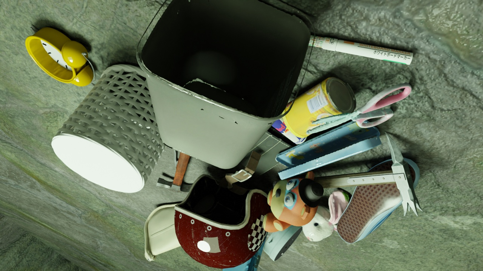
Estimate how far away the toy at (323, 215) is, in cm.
82.4
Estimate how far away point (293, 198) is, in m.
0.659
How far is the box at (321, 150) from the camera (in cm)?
64.9
